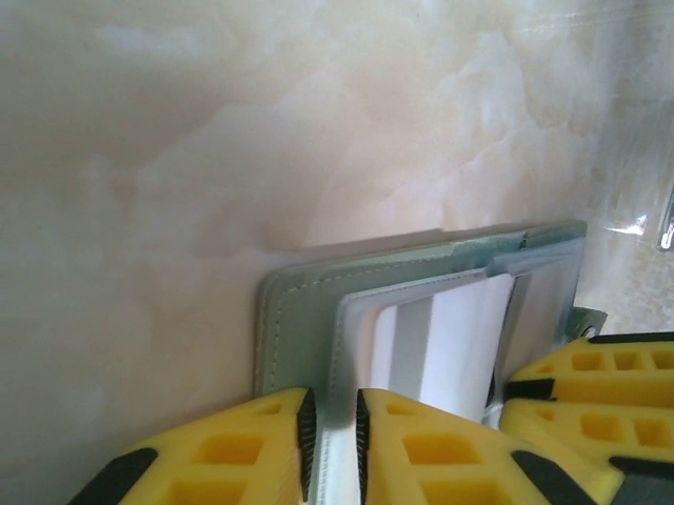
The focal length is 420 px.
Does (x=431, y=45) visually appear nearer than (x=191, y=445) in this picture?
No

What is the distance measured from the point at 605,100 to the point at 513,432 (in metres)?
0.133

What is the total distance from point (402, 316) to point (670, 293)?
392mm

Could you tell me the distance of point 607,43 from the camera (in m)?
0.150

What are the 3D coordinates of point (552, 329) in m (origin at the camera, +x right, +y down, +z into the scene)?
(0.093, 0.031, 0.172)

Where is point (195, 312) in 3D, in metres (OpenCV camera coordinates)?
(-0.024, 0.010, 0.073)

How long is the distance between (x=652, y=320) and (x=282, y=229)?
1.285ft

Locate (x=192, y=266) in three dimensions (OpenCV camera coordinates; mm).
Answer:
(-23, 2, 70)

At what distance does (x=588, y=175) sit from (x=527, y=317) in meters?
0.070

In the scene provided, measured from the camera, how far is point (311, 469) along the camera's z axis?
0.093 m

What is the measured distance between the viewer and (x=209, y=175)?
68mm

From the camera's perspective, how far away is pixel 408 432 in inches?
2.72

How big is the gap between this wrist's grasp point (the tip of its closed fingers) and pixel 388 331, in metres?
0.022

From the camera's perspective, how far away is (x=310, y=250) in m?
0.086

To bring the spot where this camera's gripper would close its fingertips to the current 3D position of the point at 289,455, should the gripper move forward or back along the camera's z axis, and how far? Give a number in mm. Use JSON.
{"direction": "back", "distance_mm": 31}

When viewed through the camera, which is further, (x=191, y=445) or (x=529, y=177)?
(x=529, y=177)

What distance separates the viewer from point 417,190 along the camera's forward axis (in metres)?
0.103

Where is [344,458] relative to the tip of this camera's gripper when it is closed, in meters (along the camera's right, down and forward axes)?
(0.003, 0.017, 0.010)

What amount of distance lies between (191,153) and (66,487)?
2.27 inches

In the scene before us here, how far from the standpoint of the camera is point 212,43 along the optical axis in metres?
0.063

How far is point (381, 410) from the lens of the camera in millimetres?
77

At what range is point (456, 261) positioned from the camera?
0.116m

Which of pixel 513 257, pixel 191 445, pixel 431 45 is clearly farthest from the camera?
pixel 513 257

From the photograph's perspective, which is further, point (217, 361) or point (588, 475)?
point (588, 475)

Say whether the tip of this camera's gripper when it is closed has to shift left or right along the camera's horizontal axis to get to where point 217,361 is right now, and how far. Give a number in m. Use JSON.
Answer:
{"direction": "left", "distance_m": 0.022}

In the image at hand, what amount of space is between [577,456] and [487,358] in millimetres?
36

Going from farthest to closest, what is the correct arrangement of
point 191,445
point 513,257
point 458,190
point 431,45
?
point 513,257
point 458,190
point 431,45
point 191,445
